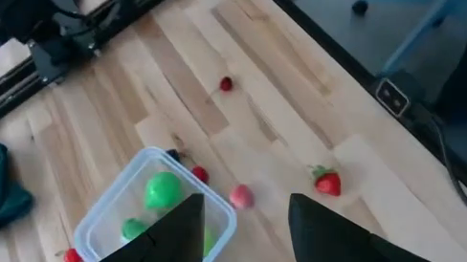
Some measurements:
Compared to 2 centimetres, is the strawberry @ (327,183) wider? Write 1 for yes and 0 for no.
1
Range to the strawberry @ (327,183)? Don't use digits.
Thirty-nine centimetres.
